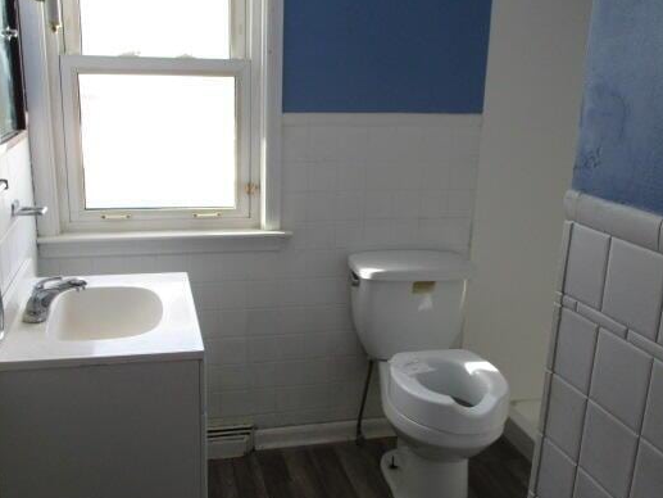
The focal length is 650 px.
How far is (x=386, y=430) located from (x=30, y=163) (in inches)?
65.7

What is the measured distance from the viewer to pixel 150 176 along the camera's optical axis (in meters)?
2.29

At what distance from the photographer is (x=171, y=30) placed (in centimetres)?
218

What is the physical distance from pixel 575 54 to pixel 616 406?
74.8 inches

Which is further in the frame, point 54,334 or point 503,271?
point 503,271

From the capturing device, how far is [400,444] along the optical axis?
91.7 inches

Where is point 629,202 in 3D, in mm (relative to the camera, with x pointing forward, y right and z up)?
(855, 383, 60)

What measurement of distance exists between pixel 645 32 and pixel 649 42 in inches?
0.6

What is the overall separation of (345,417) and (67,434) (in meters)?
1.35

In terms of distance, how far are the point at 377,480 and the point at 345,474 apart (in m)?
0.12

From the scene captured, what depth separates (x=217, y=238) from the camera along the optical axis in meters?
2.26

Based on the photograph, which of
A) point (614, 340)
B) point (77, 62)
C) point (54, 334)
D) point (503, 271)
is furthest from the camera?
point (503, 271)

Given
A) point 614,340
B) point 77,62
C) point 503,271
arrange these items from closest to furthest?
1. point 614,340
2. point 77,62
3. point 503,271

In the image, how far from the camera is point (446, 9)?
2.29 m

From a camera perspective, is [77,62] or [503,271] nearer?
[77,62]

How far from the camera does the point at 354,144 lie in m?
2.33

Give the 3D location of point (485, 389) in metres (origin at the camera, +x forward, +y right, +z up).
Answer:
(2.09, 0.49, -0.45)

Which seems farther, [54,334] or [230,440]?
[230,440]

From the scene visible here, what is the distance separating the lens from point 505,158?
248 centimetres

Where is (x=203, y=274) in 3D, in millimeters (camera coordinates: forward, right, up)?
(2298, -457, -89)

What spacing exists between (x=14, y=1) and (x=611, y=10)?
1.66 meters

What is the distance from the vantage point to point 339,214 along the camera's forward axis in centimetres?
238

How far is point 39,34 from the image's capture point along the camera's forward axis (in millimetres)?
1970
